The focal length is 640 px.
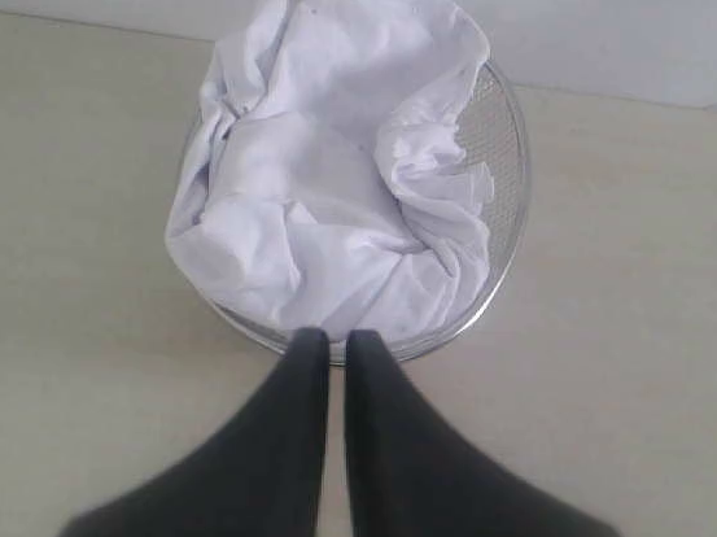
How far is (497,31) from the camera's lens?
1.733 ft

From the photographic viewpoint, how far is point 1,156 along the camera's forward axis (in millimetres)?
447

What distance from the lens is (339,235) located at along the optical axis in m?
0.332

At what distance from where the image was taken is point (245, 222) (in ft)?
1.005

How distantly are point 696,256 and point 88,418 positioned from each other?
0.433 meters

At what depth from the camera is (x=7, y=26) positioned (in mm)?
524

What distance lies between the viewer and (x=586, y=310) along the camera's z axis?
1.465 feet

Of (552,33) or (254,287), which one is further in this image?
(552,33)

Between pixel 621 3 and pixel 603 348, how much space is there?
275 millimetres

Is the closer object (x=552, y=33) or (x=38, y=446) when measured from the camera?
(x=38, y=446)

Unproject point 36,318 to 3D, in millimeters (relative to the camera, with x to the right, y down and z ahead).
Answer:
(-192, 29, 383)

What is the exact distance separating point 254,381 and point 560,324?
0.207 meters

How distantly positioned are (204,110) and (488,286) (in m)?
0.207

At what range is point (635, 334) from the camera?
44.1cm

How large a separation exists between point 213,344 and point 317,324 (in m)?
0.100

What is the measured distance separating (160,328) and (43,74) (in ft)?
0.835

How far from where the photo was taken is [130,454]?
1.140 ft

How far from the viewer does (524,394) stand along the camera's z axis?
0.404 m

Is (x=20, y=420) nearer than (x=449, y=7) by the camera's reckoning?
Yes

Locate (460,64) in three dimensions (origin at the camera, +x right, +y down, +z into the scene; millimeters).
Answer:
(70, -140, 431)

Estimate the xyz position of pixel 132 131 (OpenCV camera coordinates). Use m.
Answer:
(-0.171, -0.104, 0.477)
